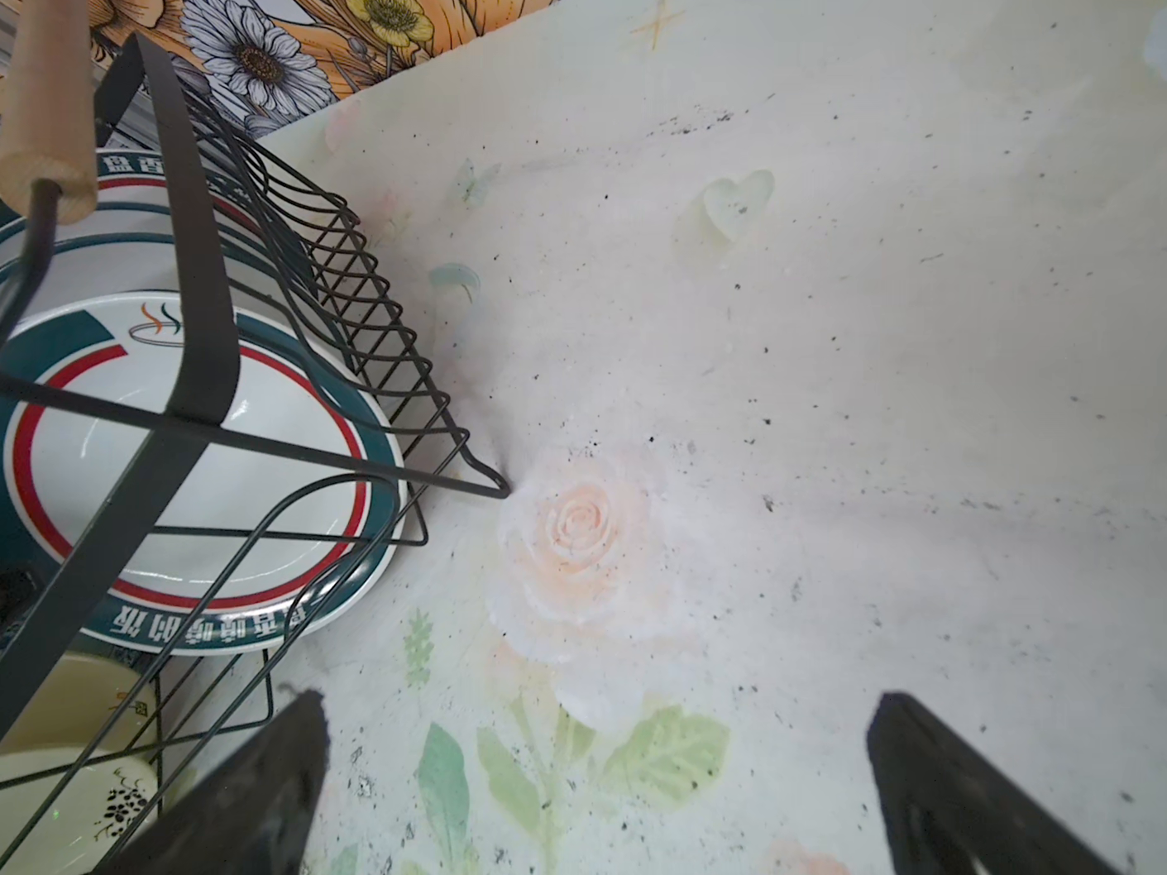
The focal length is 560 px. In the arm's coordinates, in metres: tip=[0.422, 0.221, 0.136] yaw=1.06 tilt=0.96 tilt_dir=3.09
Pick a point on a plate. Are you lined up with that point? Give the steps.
Plate: pixel (28, 464)
Spot straight below the gripper: (788, 676)
Error right in the image ≈ -0.279 m
Error up in the image ≈ 0.081 m
Image right, in the arm's axes = (cos(yaw), sin(yaw)) = (cos(1.06), sin(1.06)) = (0.489, 0.872)
Image up, in the arm's axes = (-sin(yaw), cos(yaw)) = (-0.872, 0.489)
Move = error right * image right + error up * image up = -0.279 * (0.489, 0.872) + 0.081 * (-0.872, 0.489) = (-0.207, -0.204) m
Target = tip + move = (0.422, 0.221) + (-0.207, -0.204) = (0.215, 0.017) m
Length of the move = sqrt((-0.207)^2 + (-0.204)^2) = 0.291 m
Lined up (within 0.02 m)? 0.291 >= 0.02, so no
